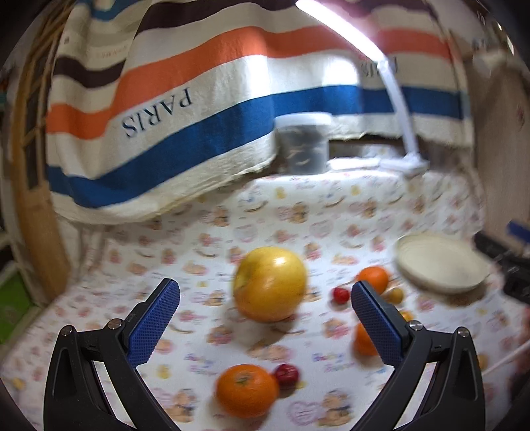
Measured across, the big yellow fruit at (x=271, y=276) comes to 7.6 centimetres.
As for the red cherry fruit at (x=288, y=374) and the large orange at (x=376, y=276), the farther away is the large orange.
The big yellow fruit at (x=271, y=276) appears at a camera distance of 18.9 centimetres.
